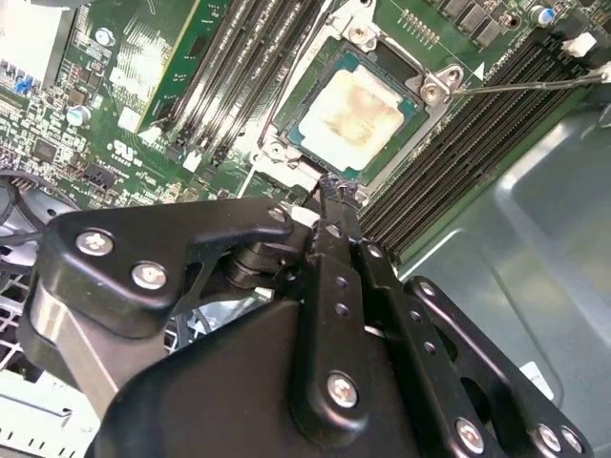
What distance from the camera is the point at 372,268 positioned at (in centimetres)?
11.5

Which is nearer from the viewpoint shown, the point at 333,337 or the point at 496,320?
the point at 333,337

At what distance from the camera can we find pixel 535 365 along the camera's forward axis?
148mm

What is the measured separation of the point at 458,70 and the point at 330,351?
0.167 meters

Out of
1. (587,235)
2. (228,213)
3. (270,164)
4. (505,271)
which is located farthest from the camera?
(270,164)

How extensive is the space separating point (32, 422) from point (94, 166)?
0.156 m

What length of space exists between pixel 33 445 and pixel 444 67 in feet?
1.071

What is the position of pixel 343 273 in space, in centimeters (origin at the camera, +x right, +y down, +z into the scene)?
(1.0, 1.2, 9.7)

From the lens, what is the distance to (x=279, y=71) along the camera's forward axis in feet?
0.608

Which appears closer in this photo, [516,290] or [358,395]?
[358,395]

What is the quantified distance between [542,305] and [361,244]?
0.297 ft

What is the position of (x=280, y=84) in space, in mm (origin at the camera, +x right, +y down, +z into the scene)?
(-12, -71, 189)

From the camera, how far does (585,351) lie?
5.32 inches

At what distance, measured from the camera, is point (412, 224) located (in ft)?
0.764

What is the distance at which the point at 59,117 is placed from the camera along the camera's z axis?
20.3cm

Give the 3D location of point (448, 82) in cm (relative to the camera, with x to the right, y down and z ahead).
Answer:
(7.1, -7.2, 18.6)

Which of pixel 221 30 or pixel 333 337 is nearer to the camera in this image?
pixel 333 337

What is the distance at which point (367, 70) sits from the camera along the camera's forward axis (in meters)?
0.180

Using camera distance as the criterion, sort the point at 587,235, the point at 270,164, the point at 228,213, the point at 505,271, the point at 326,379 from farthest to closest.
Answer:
the point at 270,164 > the point at 505,271 > the point at 587,235 > the point at 228,213 > the point at 326,379

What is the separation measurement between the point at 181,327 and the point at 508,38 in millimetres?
226

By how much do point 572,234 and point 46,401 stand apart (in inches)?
11.30

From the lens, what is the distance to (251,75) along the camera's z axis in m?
0.187

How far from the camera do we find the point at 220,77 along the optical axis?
0.613 feet
